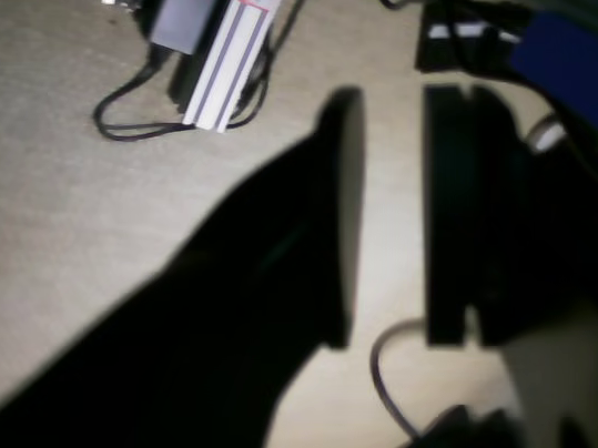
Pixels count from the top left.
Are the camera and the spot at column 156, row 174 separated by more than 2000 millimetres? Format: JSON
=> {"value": false}
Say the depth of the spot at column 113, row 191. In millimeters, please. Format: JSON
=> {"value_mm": 957}
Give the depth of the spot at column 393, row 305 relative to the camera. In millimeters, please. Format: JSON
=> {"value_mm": 1324}
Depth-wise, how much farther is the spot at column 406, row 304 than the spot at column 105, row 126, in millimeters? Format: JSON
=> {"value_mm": 444}
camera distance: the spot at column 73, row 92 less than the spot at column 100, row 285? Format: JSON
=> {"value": true}
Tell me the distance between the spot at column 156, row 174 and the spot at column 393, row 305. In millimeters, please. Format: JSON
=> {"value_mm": 609}
